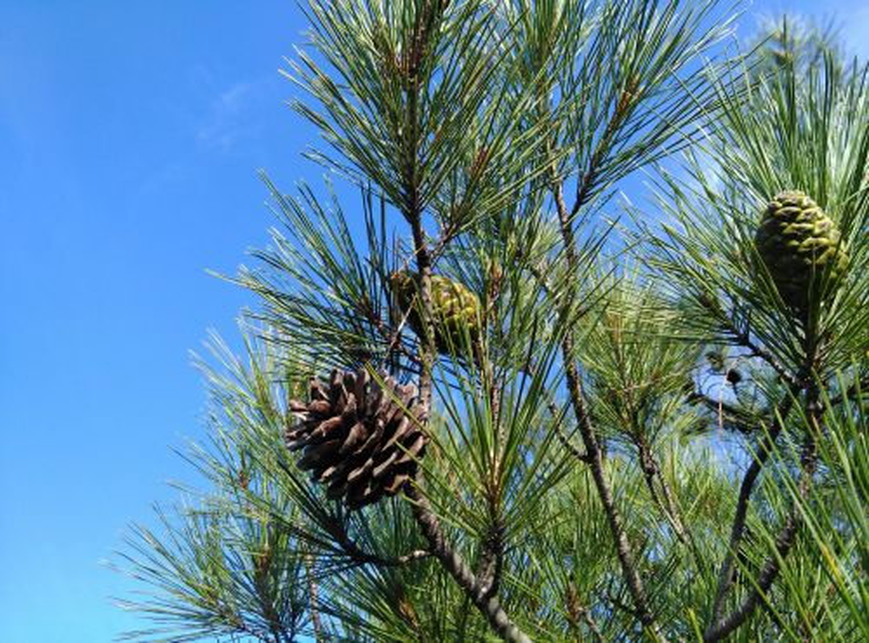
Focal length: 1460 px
To fit around the small green cone at 800,249, the fingers should spread 4 cm.
Of the pair the brown open pine cone at 358,437 and the thin twig at 591,440, the one farther out is the thin twig.
The longest side of the small green cone at 800,249 is approximately 6 cm.
Measured across, the brown open pine cone at 358,437 comes to 7 cm.
